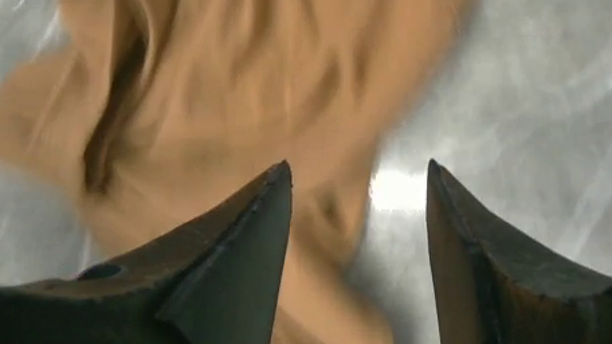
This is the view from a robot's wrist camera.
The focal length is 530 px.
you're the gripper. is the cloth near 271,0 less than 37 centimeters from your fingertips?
yep

